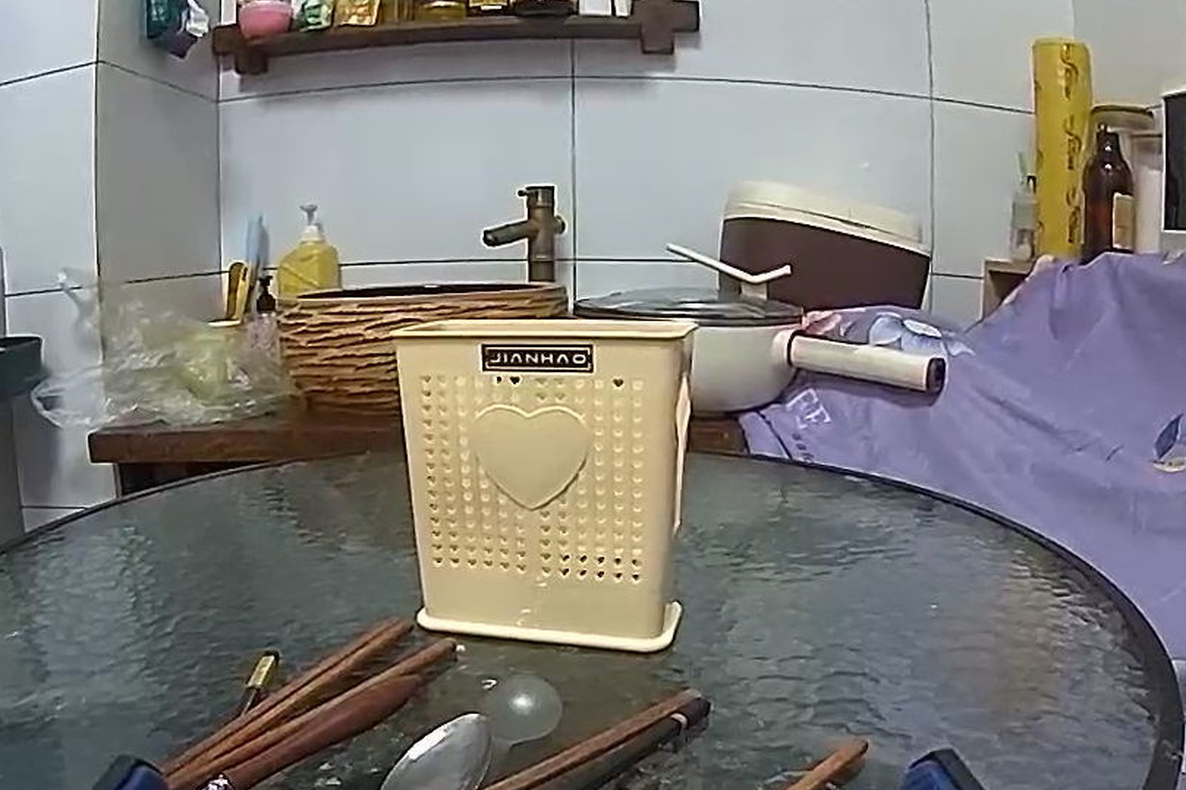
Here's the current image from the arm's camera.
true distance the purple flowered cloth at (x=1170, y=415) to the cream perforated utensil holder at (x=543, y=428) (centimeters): 75.0
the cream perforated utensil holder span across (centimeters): 13.4
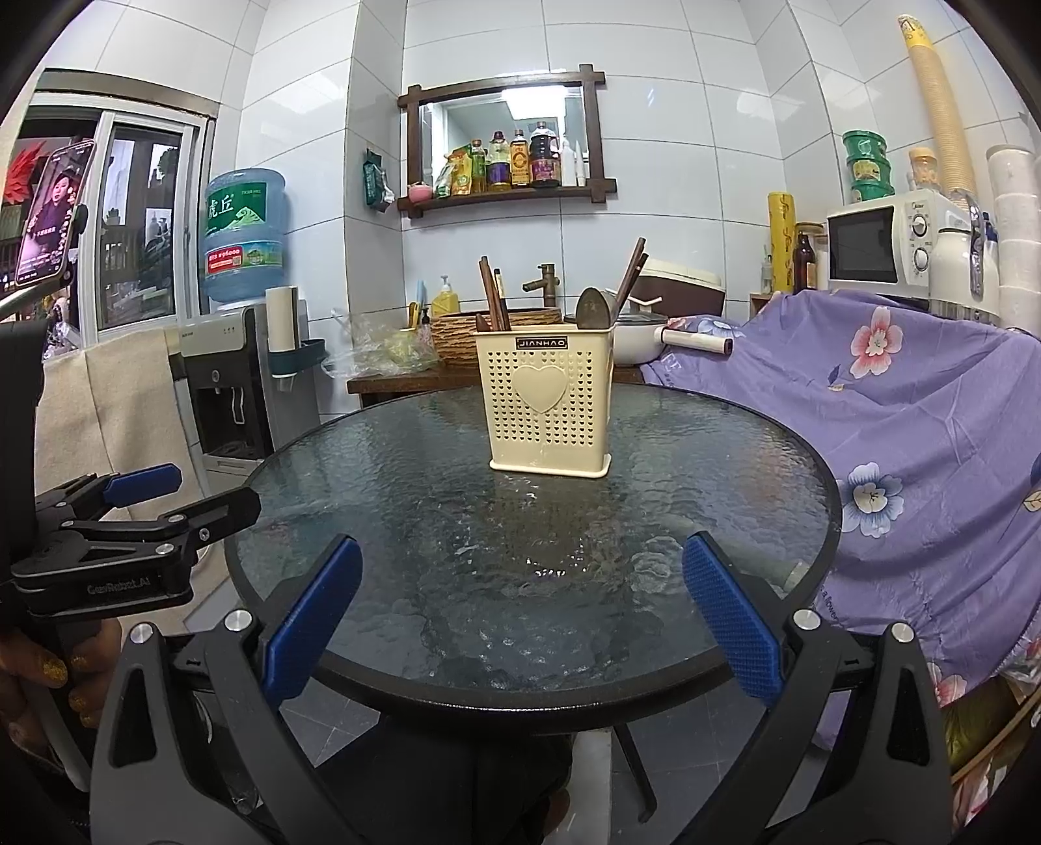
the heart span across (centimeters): 5.2
